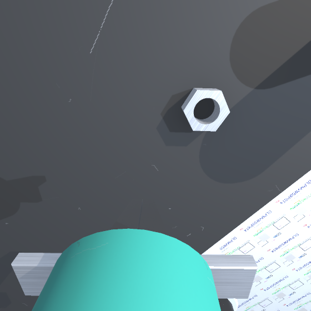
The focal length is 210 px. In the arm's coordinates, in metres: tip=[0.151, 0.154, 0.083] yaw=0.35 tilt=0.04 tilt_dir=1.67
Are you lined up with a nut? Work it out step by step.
Nut: at (215, 116)
Where the gripper would land: (149, 140)
Offset right in the picture ≈ 0.066 m
Offset up in the picture ≈ 0.029 m
Picture right, in the arm's axes = (cos(yaw), sin(yaw)) = (cos(0.35), sin(0.35)) = (0.939, 0.343)
Picture up, in the arm's axes = (-sin(yaw), cos(yaw)) = (-0.343, 0.939)
Move = offset right × picture right + offset up × picture up = 0.066 × (0.939, 0.343) + 0.029 × (-0.343, 0.939) = (0.052, 0.050) m
New position = tip + move = (0.151, 0.154) + (0.052, 0.050) = (0.203, 0.204) m
Distance to move = √(0.052² + 0.050²) = 0.072 m
Lined up (within 0.02 m)? 0.072 ≥ 0.02, so no
